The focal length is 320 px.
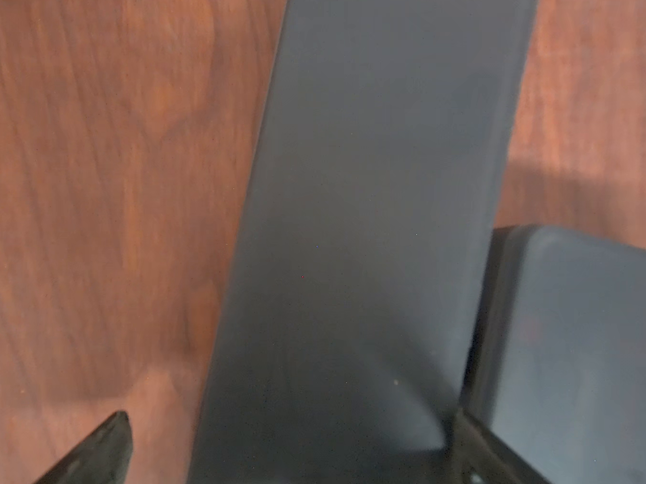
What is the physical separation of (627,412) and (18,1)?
230mm

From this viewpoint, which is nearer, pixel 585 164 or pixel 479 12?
pixel 479 12

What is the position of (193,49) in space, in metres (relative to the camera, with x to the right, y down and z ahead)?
(-0.046, -0.063, 0.108)

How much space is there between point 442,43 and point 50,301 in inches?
5.76

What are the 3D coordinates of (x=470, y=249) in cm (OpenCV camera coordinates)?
(4.0, 0.2, 9.5)

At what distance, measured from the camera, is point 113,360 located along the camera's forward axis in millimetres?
104

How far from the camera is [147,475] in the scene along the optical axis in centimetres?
10.6

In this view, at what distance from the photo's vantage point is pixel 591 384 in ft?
0.341

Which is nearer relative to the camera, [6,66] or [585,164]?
[6,66]

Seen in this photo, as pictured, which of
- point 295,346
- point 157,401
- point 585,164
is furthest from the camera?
point 585,164

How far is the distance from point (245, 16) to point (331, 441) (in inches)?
5.10

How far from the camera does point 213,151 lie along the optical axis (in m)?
0.109

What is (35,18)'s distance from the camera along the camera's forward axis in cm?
9.9

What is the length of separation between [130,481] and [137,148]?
107 millimetres

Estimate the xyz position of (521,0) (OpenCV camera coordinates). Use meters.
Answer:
(0.057, -0.066, 0.099)

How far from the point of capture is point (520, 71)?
10.1cm

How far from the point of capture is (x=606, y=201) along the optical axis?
13.3 centimetres

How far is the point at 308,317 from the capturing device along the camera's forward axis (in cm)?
8.6

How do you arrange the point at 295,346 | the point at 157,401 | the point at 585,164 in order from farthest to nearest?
the point at 585,164 → the point at 157,401 → the point at 295,346

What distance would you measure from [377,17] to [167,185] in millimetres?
82

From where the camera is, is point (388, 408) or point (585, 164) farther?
point (585, 164)

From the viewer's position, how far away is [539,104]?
128 millimetres

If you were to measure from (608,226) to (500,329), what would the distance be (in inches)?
2.87
